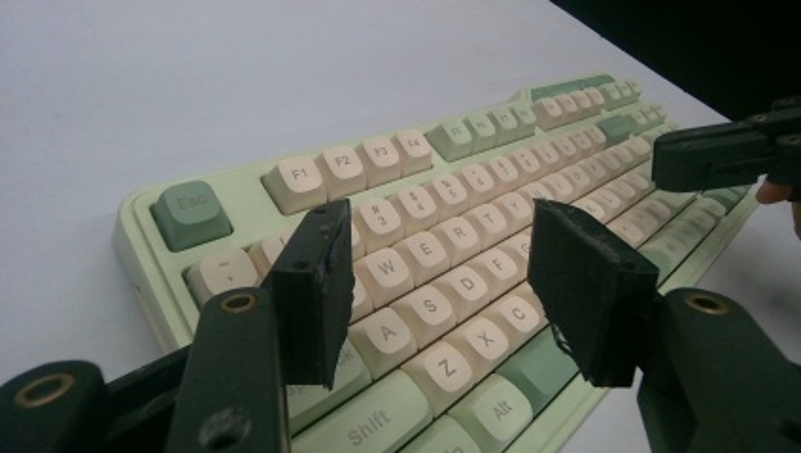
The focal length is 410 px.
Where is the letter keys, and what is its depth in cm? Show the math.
Position in the image: (444, 302)
Edge pixels: (412, 293), (440, 335)
Span in pixels = sqrt((440 - 412)^2 + (335 - 293)^2) = 50 px
Physical span: about 1.7 cm
Depth = focal length * physical span / span in pixels = 410 * 1.7 / 50 = 13.9 cm
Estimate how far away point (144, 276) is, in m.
0.122
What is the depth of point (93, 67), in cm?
20.9
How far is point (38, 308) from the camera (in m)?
0.130
